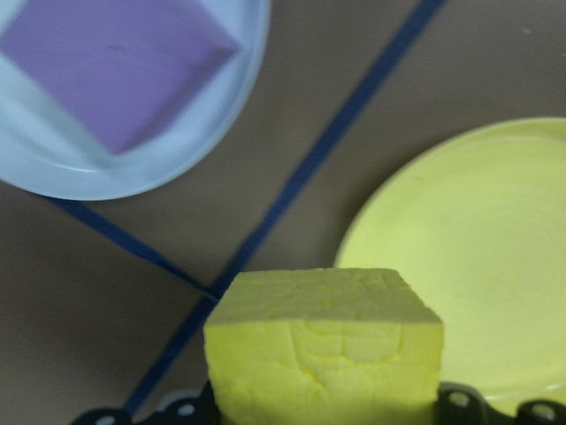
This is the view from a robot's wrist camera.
Query: Compare the depth of the pale blue plate at x=52, y=173 and pixel x=272, y=359; which is closer to the camera?
Result: pixel x=272, y=359
Query: Compare the depth of pixel x=204, y=260 and pixel x=509, y=123; which is closer to the camera?
Result: pixel x=509, y=123
Query: Tell me how far into the scene the yellow plate at x=477, y=257 sits, measured from the camera.
Result: 23.4 cm
Query: What is the true 3D distance from the pale blue plate at x=52, y=173 to the yellow plate at x=477, y=257?
Result: 24.3 cm
Query: quick q: pixel x=217, y=213 under 60 cm from the cam? Return a boolean.
Result: true
Query: distance camera pixel x=296, y=242
Result: 23.7 cm
